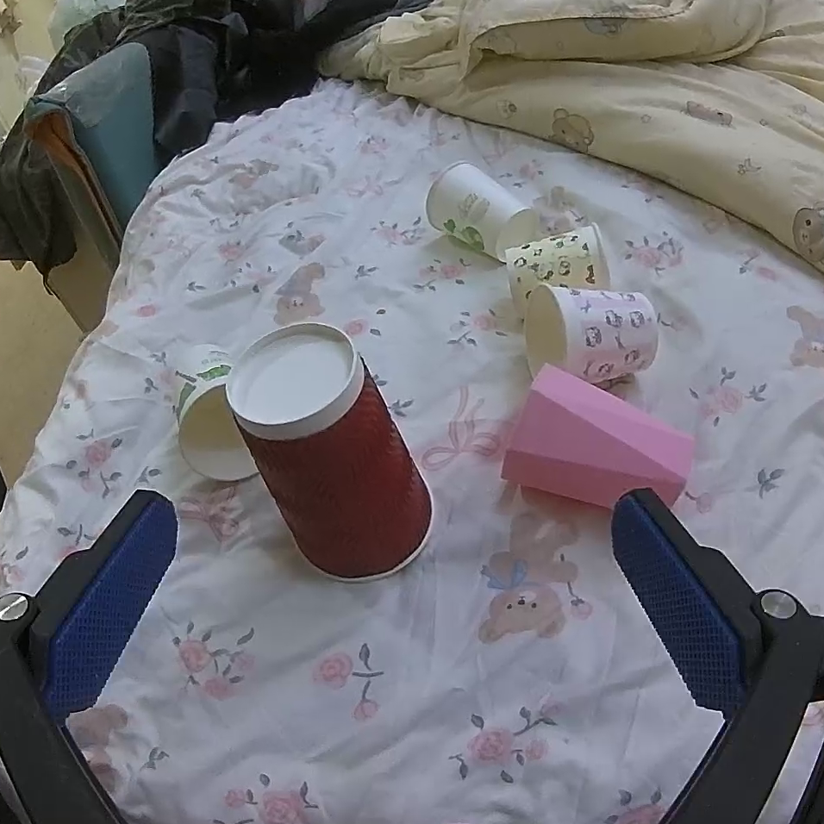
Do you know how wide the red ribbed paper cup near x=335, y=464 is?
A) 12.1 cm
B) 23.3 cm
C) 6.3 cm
C

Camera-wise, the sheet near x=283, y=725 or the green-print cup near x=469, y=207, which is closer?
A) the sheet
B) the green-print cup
A

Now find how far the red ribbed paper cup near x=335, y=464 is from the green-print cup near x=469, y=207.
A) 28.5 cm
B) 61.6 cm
A

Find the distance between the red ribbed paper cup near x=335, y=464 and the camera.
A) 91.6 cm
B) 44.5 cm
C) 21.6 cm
C

